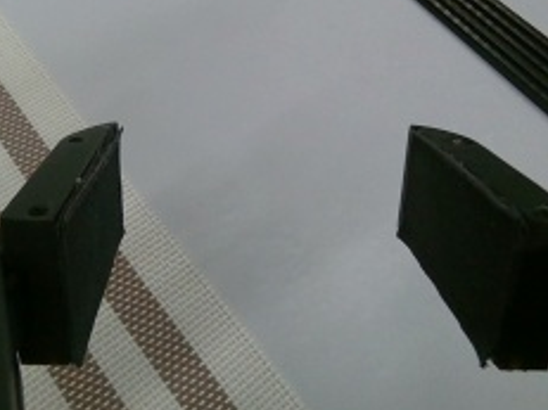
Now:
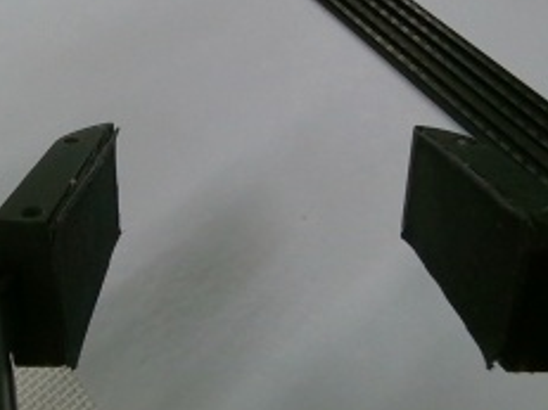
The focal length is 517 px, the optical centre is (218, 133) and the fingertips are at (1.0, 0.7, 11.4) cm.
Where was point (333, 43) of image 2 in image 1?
[433, 40]
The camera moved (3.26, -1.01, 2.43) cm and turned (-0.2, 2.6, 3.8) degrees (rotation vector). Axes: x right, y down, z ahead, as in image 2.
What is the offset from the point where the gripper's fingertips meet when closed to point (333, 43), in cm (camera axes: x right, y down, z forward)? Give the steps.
Same point in image 1: (433, 40)
Lens distortion: small
With the camera's turn undone = (433, 40) rotated by (0.2, -2.6, -3.8) degrees = (400, 27)
Parallax in x = 400 − 333 = 67 px
Pixels from centre = 400 − 218 = 182 px
Depth = (focal length × move right − pixels from centre × move ahead) / parallax = (517 × 3.26 − 182 × 2.43) / 67 = (1685.42 − 442.26) / 67 = 1243.16 / 67 = 18.6 cm
Right of the camera = (x − centre x) × depth / focal length = (333 − 218) × 18.6 / 517 = 4.1 cm
Down from the camera = (y − centre y) × depth / focal length = (43 − 133) × 18.6 / 517 = -3.2 cm
From the fingertips = (right, down, depth) − fingertips = (4.1, -3.2, 18.6) − (1.0, 0.7, 11.4) = (3.1, -3.9, 7.2) cm
Is that point where the fingertips would close? no
